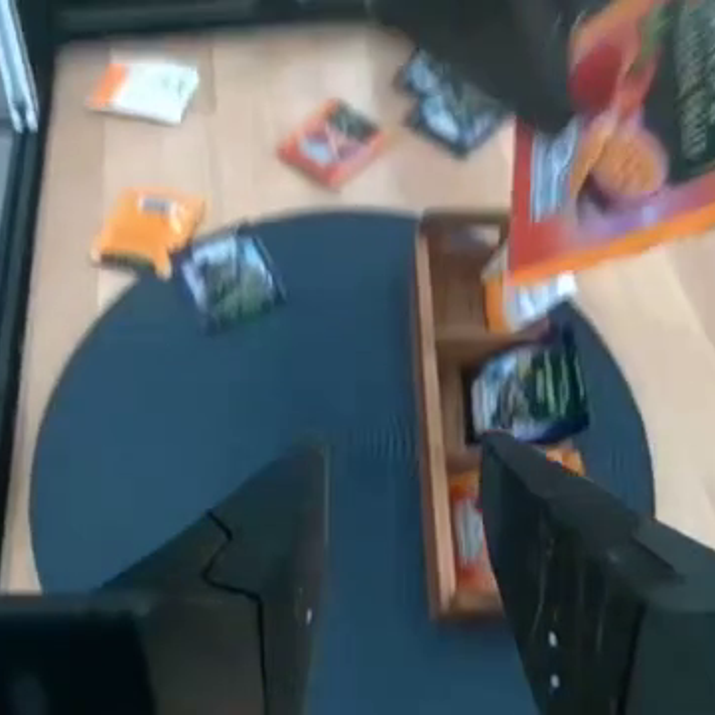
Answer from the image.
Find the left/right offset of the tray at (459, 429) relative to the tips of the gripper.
2.2 in to the right.
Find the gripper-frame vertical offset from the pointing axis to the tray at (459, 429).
5.0 in down.
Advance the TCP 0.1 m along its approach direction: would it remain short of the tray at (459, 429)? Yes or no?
Yes.
